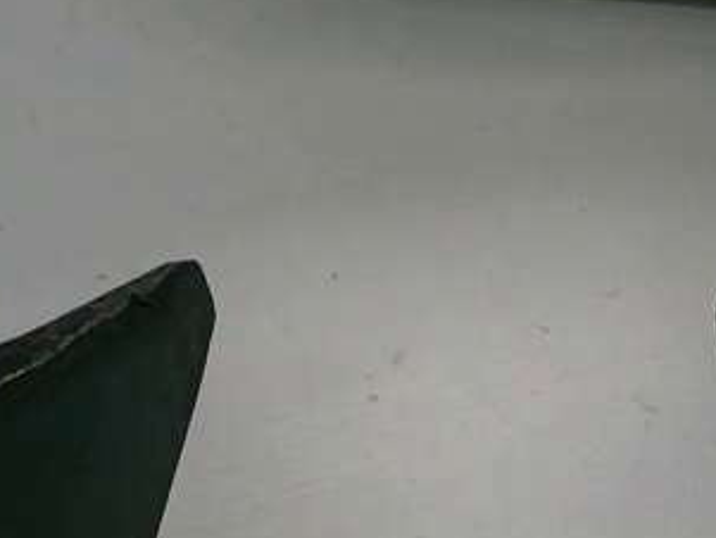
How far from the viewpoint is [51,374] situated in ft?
0.348

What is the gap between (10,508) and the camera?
0.099 meters

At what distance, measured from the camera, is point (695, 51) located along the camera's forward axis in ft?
1.548

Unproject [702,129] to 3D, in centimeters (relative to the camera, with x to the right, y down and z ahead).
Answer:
(17.6, -7.0, 45.4)

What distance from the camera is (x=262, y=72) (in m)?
0.447

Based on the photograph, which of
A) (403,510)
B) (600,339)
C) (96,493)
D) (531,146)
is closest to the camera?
(96,493)

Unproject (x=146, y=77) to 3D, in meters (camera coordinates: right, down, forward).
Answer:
(-0.096, -0.089, 0.441)

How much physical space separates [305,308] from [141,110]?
0.392 feet

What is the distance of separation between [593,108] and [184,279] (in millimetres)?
348

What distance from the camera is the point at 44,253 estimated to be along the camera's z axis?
40.7cm

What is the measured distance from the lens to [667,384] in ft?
1.324

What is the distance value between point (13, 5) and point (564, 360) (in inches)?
11.86

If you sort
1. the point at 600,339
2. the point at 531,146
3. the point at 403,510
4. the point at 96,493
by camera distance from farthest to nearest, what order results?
the point at 531,146, the point at 600,339, the point at 403,510, the point at 96,493

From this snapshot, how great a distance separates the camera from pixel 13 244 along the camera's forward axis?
16.05 inches

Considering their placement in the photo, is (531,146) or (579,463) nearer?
(579,463)

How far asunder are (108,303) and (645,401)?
31.9cm

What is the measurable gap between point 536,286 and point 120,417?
1.027 feet

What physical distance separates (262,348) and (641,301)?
169 millimetres

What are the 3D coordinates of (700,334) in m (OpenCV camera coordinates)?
(0.156, 0.030, 0.413)

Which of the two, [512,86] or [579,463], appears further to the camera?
[512,86]

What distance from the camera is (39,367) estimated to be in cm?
10.5

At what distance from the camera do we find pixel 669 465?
1.281 feet

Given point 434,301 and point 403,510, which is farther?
point 434,301
